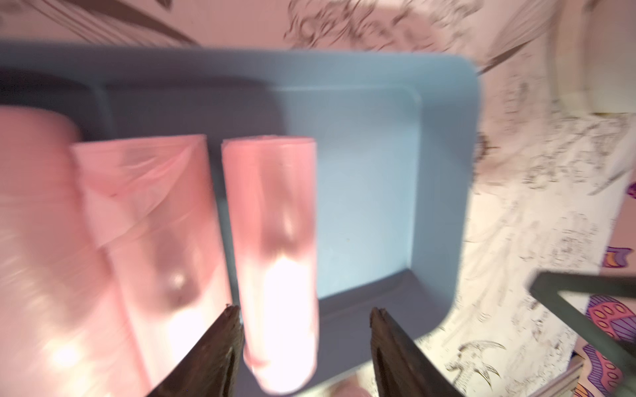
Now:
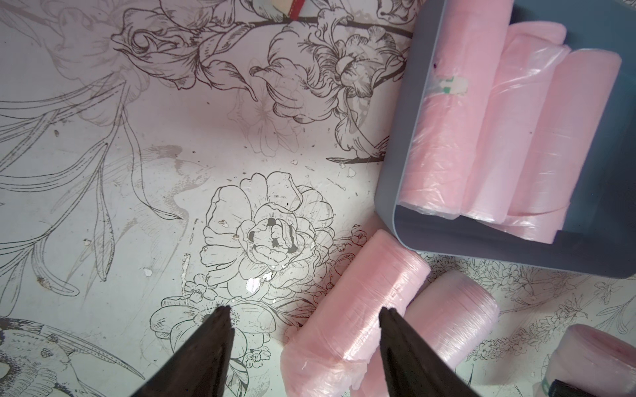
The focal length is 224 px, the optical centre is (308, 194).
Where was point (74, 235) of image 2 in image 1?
out of view
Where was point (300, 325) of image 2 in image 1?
out of view
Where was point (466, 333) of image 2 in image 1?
out of view
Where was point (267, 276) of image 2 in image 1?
out of view
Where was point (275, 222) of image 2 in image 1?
out of view
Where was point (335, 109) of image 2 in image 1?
out of view
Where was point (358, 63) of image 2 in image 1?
out of view
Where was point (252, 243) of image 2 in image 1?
out of view
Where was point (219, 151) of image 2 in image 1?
out of view
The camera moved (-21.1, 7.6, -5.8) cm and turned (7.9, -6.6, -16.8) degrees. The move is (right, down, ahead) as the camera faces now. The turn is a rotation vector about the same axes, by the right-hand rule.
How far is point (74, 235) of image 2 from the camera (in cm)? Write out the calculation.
In image 1: out of view, so can't triangulate
Depth by eye: about 15.8 cm
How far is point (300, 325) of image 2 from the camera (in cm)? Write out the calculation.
In image 1: out of view, so can't triangulate
Depth by eye: about 20.3 cm
